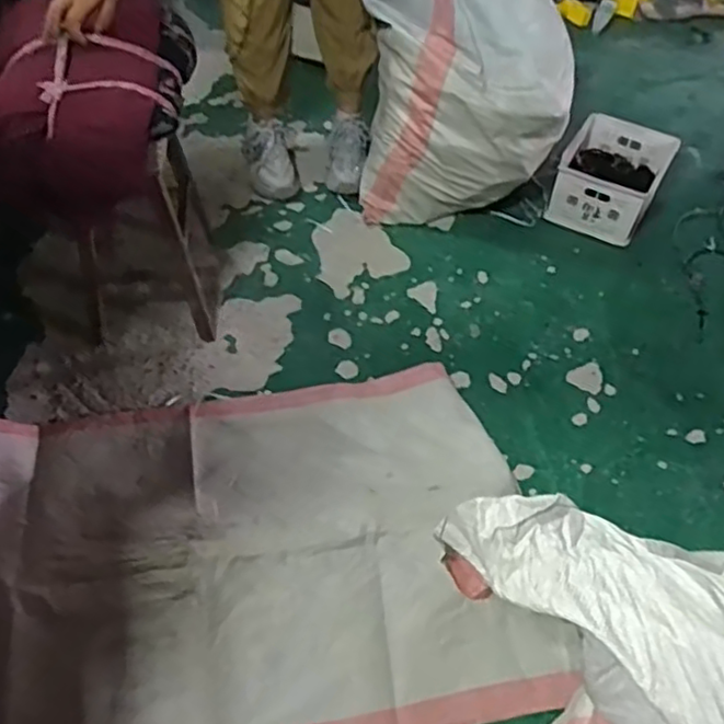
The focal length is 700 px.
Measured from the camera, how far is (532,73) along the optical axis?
143.9 cm

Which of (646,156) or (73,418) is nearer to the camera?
(73,418)

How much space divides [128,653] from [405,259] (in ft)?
3.31

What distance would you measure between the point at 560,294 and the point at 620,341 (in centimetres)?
16.9

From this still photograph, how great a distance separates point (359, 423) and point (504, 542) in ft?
2.61

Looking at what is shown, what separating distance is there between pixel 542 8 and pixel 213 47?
1246 mm

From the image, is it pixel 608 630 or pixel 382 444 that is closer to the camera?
pixel 608 630

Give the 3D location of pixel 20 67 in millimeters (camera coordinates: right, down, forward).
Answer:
(-547, -467, 1163)

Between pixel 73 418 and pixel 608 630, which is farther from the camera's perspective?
pixel 73 418

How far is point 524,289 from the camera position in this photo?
1.60m

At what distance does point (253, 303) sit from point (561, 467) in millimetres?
713

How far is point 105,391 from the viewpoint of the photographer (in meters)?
1.39

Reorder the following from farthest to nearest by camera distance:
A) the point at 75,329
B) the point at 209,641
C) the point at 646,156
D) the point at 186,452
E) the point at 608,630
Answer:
the point at 646,156 > the point at 75,329 > the point at 186,452 > the point at 209,641 > the point at 608,630

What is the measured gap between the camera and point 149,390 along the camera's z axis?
138.3 centimetres

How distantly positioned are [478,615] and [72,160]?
957mm

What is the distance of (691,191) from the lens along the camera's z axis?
1835mm

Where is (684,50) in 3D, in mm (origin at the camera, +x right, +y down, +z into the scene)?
(999, -957, 2294)

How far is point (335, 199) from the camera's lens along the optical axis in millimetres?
1722

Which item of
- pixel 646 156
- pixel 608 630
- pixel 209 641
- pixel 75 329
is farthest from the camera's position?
pixel 646 156

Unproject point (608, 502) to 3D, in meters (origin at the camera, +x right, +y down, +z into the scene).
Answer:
(0.453, 0.260, 1.285)

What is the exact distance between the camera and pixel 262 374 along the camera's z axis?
142.5 cm

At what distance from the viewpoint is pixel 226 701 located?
1.03 metres

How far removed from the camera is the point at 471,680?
1.07 metres
